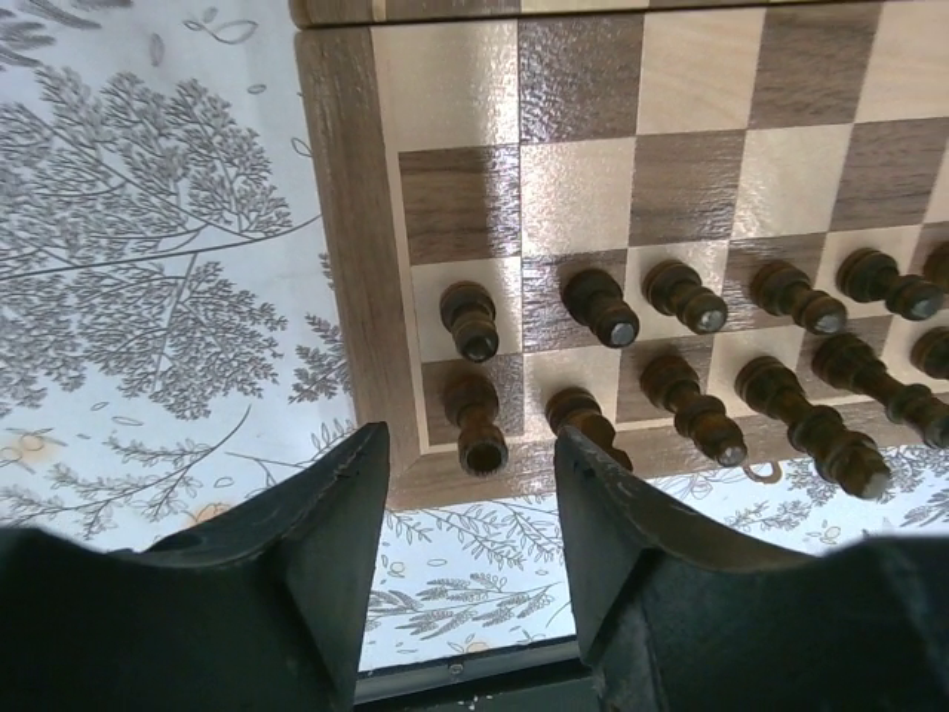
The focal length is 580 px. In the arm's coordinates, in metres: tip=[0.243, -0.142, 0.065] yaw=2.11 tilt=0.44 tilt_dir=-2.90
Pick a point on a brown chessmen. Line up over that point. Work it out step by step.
Brown chessmen: at (848, 459)
Going straight down, the gripper lands at: (466, 425)
Gap right in the picture ≈ 0.096 m
Gap up in the picture ≈ -0.003 m
Picture right, in the arm's axes = (cos(yaw), sin(yaw)) = (cos(2.11), sin(2.11)) = (-0.513, 0.858)
Picture up, in the arm's axes = (-sin(yaw), cos(yaw)) = (-0.858, -0.513)
Move = gap right × picture right + gap up × picture up = 0.096 × (-0.513, 0.858) + (-0.003) × (-0.858, -0.513) = (-0.047, 0.084) m
Goal = tip + move = (0.243, -0.142) + (-0.047, 0.084) = (0.196, -0.058) m
Distance to move = √((-0.047)² + 0.084²) = 0.096 m
Lined up to begin with (within 0.02 m)? 0.096 ≥ 0.02, so no
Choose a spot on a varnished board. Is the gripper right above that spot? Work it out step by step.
Varnished board: at (539, 149)
Going straight down, the gripper lands at: (466, 425)
Gap right in the picture ≈ 0.021 m
Gap up in the picture ≈ 0.068 m
Picture right, in the arm's axes = (cos(yaw), sin(yaw)) = (cos(2.11), sin(2.11)) = (-0.513, 0.858)
Picture up, in the arm's axes = (-sin(yaw), cos(yaw)) = (-0.858, -0.513)
Move = gap right × picture right + gap up × picture up = 0.021 × (-0.513, 0.858) + 0.068 × (-0.858, -0.513) = (-0.069, -0.017) m
Goal = tip + move = (0.243, -0.142) + (-0.069, -0.017) = (0.174, -0.159) m
Distance to move = √((-0.069)² + (-0.017)²) = 0.071 m
Lined up (within 0.02 m)? 0.071 ≥ 0.02, so no
